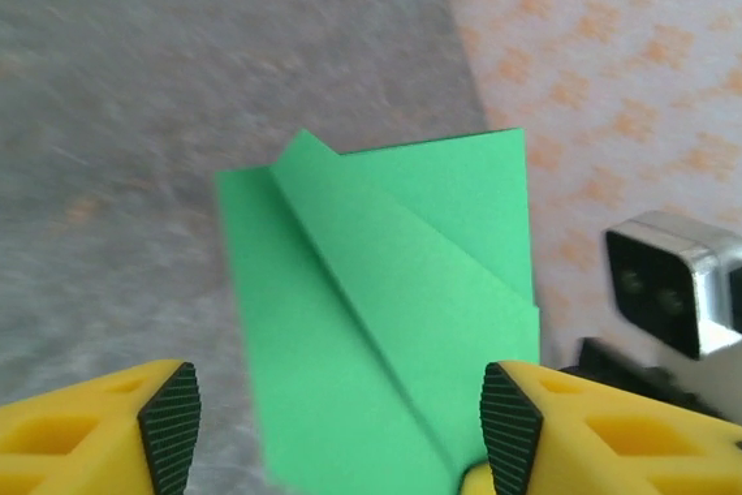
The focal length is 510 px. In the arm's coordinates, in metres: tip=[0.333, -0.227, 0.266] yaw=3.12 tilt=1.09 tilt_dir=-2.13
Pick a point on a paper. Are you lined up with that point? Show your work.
Paper: pixel (379, 297)
Where the gripper would land if lowered vertically: (2, 405)
Gap right in the picture ≈ 0.042 m
Gap up in the picture ≈ 0.026 m
Picture right, in the arm's axes = (cos(yaw), sin(yaw)) = (cos(3.12), sin(3.12)) = (-1.000, 0.022)
Picture up, in the arm's axes = (-sin(yaw), cos(yaw)) = (-0.022, -1.000)
Move = gap right × picture right + gap up × picture up = 0.042 × (-1.000, 0.022) + 0.026 × (-0.022, -1.000) = (-0.043, -0.025) m
Target = tip + move = (0.333, -0.227) + (-0.043, -0.025) = (0.290, -0.252) m
Length of the move = √((-0.043)² + (-0.025)²) = 0.050 m
Lined up (within 0.02 m)? 0.050 ≥ 0.02, so no
